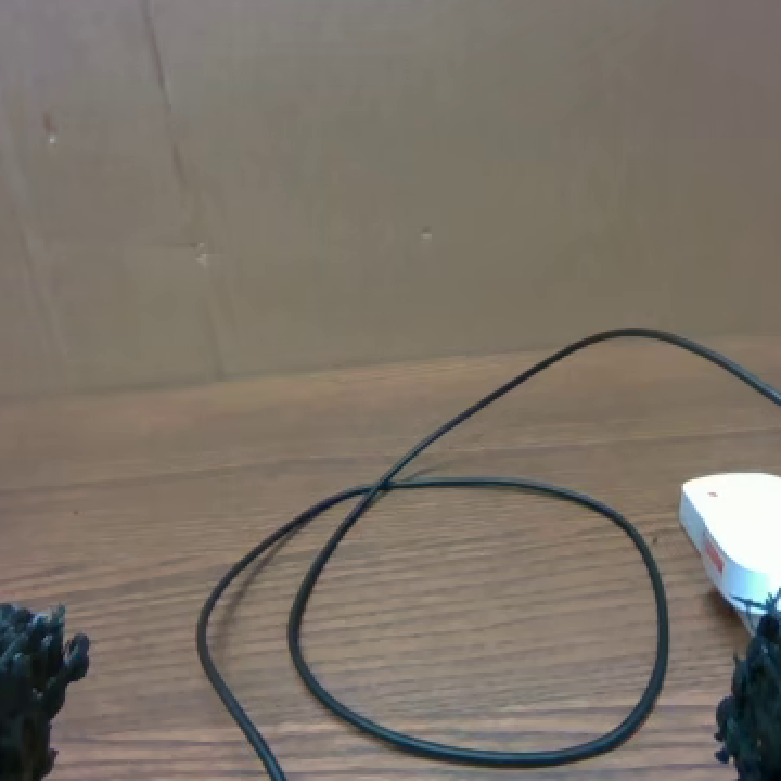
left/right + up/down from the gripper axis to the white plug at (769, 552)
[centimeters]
right: 15.1 cm, down: 11.4 cm
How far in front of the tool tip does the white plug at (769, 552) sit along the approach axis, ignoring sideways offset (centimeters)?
16.9 cm
